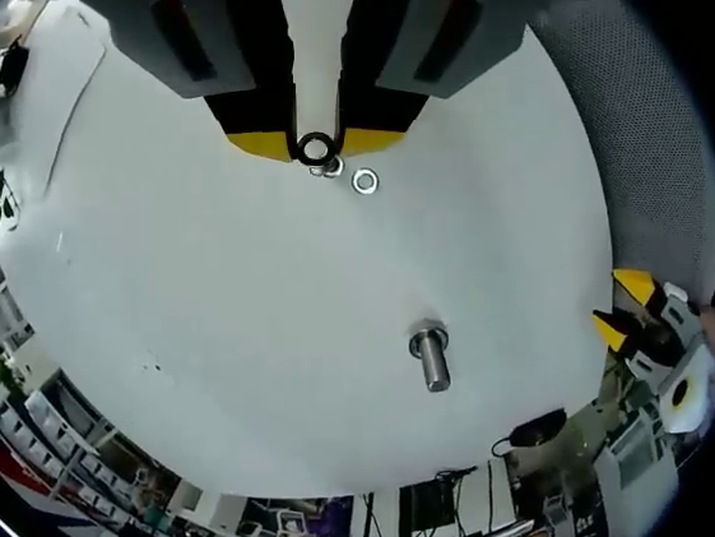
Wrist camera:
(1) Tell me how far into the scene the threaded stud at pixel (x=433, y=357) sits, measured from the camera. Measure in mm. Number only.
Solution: 204
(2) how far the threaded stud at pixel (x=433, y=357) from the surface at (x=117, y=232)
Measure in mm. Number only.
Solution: 348
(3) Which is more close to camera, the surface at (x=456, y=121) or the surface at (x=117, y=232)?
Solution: surface at (x=456, y=121)
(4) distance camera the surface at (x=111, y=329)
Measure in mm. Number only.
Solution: 276
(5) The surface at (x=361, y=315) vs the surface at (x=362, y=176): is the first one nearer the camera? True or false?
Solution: False
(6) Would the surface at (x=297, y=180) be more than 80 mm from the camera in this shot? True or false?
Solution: True
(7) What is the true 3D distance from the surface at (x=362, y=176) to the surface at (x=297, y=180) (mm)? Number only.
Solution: 49
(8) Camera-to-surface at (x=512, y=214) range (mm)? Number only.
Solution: 196
